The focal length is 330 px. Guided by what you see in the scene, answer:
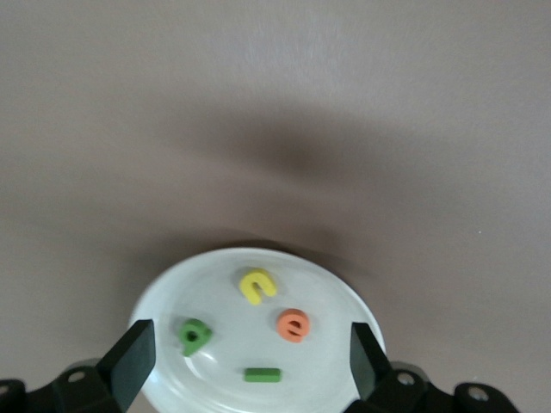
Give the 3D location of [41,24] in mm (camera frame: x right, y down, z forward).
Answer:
(-154, -119, 215)

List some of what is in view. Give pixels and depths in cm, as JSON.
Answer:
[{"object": "beige plate", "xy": [336, 297], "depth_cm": 25.3}]

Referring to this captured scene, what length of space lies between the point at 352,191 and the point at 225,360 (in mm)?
179

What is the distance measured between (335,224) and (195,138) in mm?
116

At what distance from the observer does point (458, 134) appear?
0.216m

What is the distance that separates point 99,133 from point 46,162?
0.162 feet

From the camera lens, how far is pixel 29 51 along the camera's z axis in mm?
221

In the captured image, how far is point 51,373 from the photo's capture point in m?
0.310

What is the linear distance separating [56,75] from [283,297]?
0.742ft

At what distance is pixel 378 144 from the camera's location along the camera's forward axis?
0.729 feet

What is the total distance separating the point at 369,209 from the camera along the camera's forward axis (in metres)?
0.237

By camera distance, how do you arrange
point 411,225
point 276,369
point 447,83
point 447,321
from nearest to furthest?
1. point 447,83
2. point 411,225
3. point 447,321
4. point 276,369

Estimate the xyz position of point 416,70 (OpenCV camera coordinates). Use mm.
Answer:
(86, -86, 206)

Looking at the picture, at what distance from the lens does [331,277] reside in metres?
0.229

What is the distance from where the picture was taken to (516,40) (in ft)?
0.646

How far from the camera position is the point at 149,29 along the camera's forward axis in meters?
0.211

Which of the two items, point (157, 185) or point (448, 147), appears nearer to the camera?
point (448, 147)

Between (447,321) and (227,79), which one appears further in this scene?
(447,321)
